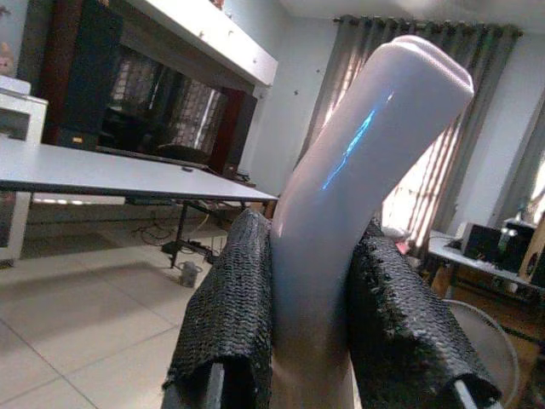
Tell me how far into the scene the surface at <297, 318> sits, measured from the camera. 7.6 centimetres
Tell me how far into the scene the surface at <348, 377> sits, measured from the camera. 8.3 centimetres
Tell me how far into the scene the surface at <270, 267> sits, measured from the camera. 7.7 centimetres
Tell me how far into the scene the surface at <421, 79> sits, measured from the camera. 7.1 centimetres
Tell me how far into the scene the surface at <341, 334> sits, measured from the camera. 7.7 centimetres
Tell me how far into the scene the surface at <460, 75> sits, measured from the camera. 9.2 centimetres
